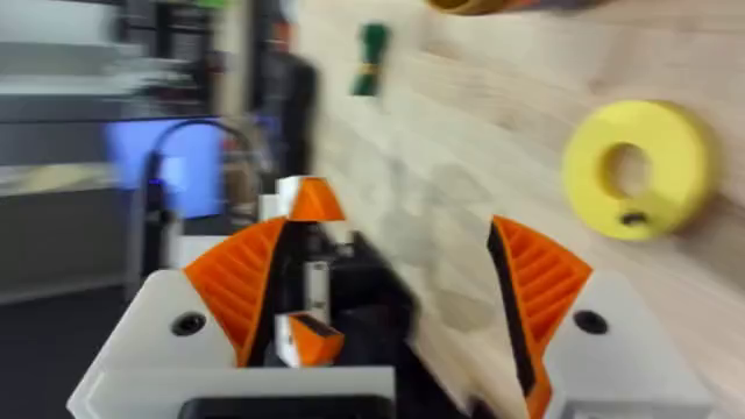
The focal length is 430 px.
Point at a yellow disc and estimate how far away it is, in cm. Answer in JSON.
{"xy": [653, 126], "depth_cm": 25.2}
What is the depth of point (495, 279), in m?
0.41
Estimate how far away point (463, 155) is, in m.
0.44
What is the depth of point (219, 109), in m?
3.00
